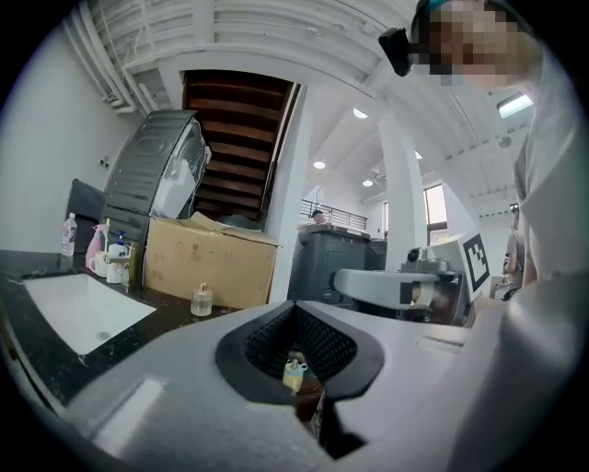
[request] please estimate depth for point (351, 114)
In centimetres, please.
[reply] Around 324cm.
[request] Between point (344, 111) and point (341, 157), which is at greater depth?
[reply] Point (341, 157).
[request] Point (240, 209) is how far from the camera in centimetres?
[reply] Around 245cm.
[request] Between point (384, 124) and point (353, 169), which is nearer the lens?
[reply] Point (384, 124).
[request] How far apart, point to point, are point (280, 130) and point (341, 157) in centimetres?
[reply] Around 440cm.
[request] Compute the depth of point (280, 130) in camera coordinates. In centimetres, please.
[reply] Around 155cm.
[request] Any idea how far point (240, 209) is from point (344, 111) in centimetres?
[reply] Around 412cm.
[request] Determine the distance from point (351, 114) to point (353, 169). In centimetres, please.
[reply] Around 242cm.
